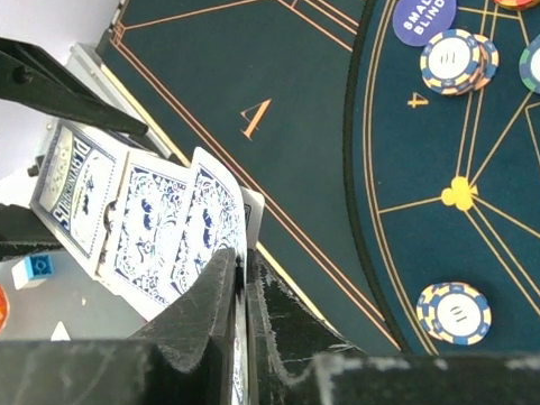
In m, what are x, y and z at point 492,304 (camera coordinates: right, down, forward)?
(0.151, 0.070, 0.341)

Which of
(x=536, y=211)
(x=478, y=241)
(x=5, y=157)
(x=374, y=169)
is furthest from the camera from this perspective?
(x=5, y=157)

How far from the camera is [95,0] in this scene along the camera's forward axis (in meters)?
0.642

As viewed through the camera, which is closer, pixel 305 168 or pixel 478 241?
pixel 478 241

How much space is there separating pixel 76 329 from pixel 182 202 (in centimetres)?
54.8

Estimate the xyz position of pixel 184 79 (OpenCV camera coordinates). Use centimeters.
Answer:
(-9.5, -13.7, 53.5)

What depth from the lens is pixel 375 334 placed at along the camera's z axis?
15.66 inches

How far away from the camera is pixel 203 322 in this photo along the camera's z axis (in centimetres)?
8.8

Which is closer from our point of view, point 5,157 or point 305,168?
point 305,168

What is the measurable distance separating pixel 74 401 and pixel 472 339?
0.341 meters

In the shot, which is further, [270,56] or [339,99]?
[270,56]

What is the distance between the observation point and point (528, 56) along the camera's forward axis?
1.026 ft

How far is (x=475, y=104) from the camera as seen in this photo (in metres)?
0.347

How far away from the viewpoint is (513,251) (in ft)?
1.091

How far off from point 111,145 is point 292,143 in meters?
0.241

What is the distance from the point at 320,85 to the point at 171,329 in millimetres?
370

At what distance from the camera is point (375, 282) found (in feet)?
1.288

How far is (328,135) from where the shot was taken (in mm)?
422

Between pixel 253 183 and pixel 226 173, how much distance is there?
312 mm

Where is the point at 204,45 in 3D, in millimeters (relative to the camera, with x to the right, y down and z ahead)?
(-70, -168, 517)

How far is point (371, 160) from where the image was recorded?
0.396 m

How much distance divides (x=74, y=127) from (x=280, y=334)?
0.687 ft

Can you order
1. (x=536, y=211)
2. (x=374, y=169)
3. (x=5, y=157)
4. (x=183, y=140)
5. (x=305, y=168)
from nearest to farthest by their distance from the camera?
1. (x=536, y=211)
2. (x=374, y=169)
3. (x=305, y=168)
4. (x=183, y=140)
5. (x=5, y=157)
